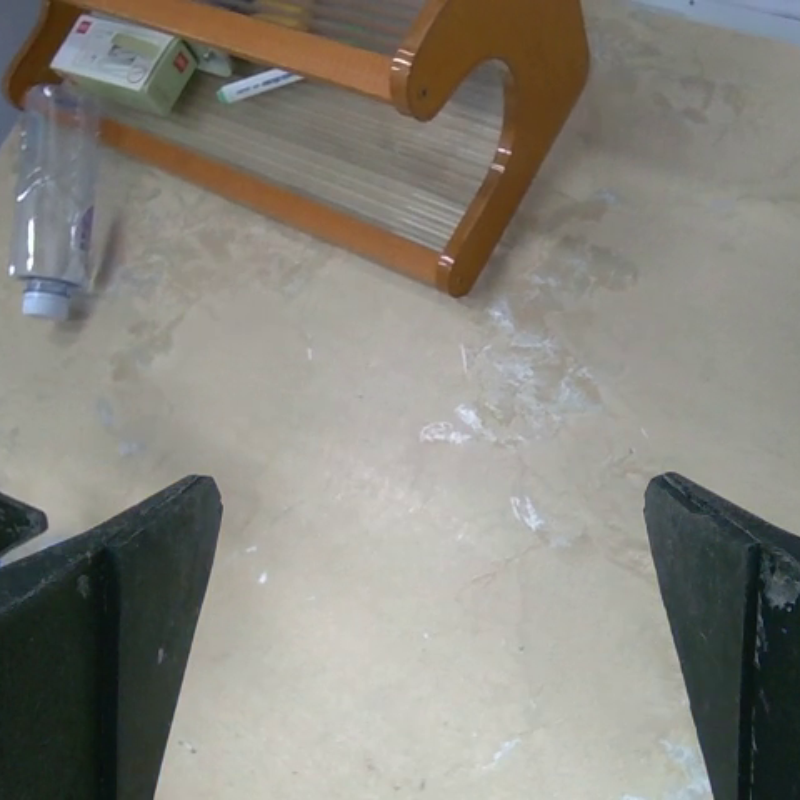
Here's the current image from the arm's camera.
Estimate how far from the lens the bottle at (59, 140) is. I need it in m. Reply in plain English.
Relative to the camera, the bottle at (59, 140) sits at a depth of 0.568 m.
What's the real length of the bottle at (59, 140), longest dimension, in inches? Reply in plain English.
The estimated length of the bottle at (59, 140) is 7.4 in.
